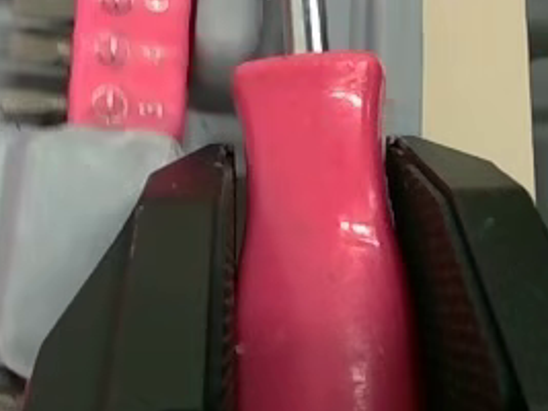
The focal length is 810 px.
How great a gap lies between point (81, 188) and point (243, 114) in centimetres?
2.4

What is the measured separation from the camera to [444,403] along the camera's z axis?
0.250 ft

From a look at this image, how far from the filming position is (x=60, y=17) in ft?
0.360

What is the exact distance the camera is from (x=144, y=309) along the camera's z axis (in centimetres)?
6.7

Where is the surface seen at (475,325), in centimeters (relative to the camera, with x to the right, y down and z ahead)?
(1.6, 1.0, 6.7)

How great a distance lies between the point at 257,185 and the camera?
0.292 ft

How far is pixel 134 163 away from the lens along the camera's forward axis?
104mm

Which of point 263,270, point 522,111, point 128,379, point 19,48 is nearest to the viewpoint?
point 128,379

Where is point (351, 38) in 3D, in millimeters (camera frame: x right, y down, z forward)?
(11, -25, 118)

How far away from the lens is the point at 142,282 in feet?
0.229

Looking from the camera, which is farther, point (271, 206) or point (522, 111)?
point (522, 111)

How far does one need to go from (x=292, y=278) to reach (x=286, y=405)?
12mm

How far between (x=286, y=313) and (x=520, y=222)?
2.4 cm

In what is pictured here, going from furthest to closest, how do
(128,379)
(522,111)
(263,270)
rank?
(522,111) → (263,270) → (128,379)

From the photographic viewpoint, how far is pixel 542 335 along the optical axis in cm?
6.4

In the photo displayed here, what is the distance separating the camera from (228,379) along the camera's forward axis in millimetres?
70

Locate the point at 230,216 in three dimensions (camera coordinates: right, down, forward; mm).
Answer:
(-5, 1, 85)

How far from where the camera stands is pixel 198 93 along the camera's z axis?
0.382 ft

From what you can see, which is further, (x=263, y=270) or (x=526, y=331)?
(x=263, y=270)

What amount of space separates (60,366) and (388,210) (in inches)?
1.58

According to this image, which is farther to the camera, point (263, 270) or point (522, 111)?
point (522, 111)

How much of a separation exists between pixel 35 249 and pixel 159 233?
3.1 cm
